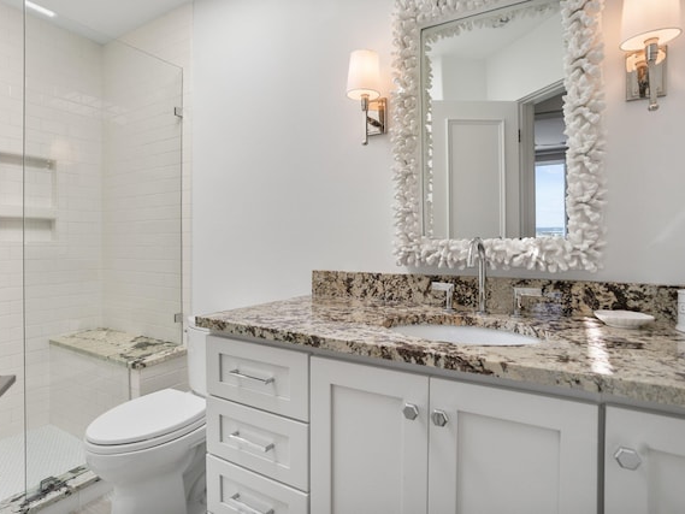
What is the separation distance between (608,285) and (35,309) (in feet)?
8.46

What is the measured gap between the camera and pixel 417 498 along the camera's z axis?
840 mm

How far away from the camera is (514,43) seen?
4.33 ft

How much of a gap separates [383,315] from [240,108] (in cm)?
139

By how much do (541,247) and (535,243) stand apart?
2 cm

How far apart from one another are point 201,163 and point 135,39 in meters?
1.07

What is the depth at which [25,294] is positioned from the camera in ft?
6.30

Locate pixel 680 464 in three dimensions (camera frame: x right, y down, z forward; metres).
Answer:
(0.54, 0.33, 0.64)

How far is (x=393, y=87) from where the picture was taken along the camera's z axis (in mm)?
1538

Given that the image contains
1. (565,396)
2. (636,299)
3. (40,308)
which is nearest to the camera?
(565,396)

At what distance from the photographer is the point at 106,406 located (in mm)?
2065

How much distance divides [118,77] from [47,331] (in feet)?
5.07

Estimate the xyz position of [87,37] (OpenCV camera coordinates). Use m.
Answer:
(-1.56, -1.34, 2.30)

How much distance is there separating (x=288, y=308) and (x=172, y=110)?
1.61 metres

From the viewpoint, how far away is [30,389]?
6.64ft

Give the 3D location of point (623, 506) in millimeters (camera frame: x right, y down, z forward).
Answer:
(468, 417, 663)

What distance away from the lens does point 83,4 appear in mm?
2113

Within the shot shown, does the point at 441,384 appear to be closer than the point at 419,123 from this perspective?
Yes

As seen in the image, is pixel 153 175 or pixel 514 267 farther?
pixel 153 175

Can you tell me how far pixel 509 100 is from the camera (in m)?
1.33

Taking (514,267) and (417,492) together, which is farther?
(514,267)

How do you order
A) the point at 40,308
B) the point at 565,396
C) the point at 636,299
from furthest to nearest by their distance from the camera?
the point at 40,308, the point at 636,299, the point at 565,396

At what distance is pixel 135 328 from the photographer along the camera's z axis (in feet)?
7.62
